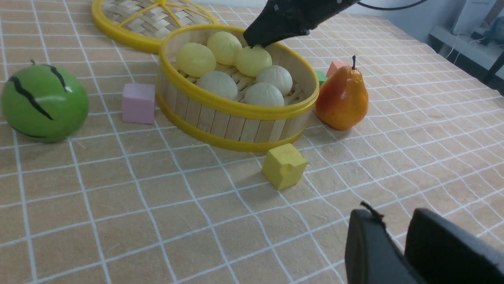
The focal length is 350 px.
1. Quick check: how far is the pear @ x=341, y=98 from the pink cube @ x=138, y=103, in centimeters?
Approx. 27.1 cm.
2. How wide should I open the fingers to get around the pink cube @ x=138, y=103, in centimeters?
Approx. 3.6 cm.
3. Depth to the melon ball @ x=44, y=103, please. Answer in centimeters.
Approx. 32.4 cm.
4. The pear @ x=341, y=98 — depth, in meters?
Approx. 0.499 m.
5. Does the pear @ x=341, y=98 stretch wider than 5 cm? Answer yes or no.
Yes.
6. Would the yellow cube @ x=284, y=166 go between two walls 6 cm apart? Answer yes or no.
Yes.
